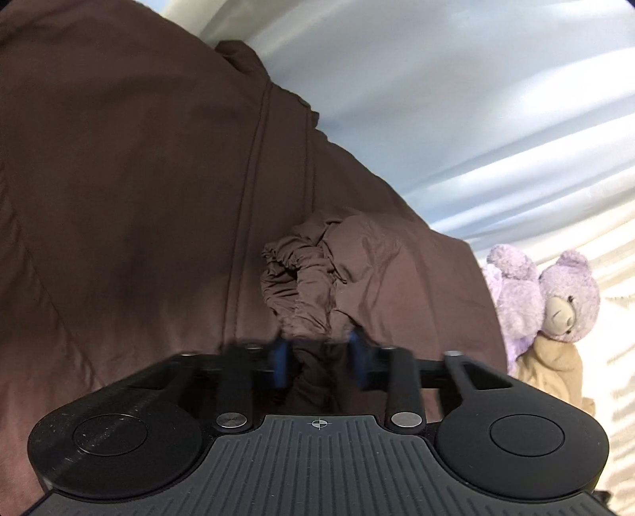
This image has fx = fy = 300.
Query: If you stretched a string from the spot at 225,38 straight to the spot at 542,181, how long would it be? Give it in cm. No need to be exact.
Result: ~60cm.
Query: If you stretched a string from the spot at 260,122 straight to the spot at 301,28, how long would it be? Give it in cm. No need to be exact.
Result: ~20cm.
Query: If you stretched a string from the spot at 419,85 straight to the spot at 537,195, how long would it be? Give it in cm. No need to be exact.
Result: ~36cm.
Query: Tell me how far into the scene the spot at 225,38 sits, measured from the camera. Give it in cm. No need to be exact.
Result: ~29cm.
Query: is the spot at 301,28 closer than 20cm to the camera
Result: No.
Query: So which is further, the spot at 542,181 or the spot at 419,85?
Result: The spot at 542,181.
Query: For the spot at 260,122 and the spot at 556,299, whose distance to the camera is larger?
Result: The spot at 556,299.
